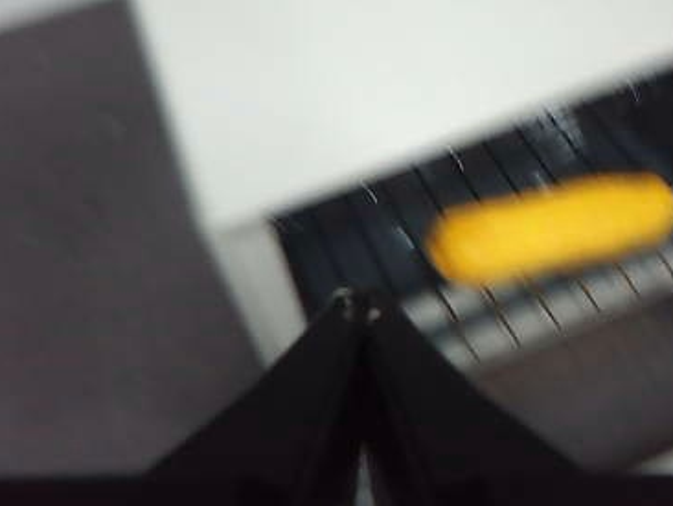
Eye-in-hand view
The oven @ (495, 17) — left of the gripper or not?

No.

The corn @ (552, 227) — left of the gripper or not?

No.

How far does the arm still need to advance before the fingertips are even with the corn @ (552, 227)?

The corn @ (552, 227): 30.4 centimeters.

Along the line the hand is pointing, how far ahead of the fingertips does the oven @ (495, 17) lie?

29.4 centimeters more.

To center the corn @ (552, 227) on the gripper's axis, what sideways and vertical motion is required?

Move 10.2 centimeters right and 12.8 centimeters down.

